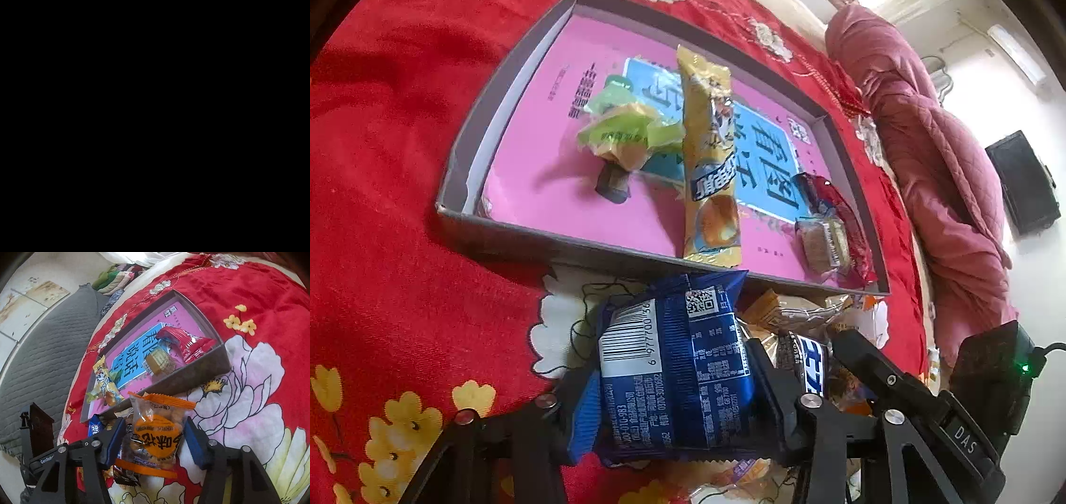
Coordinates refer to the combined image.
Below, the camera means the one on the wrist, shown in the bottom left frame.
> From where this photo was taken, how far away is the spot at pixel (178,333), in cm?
13.3 cm.
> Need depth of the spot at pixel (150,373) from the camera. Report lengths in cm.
14.2 cm.
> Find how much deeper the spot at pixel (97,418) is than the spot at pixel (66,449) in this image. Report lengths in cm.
11.4 cm.
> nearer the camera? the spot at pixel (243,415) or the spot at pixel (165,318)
The spot at pixel (243,415).
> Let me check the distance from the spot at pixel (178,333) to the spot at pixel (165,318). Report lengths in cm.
12.5 cm.
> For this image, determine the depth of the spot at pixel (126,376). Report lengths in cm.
22.4 cm.
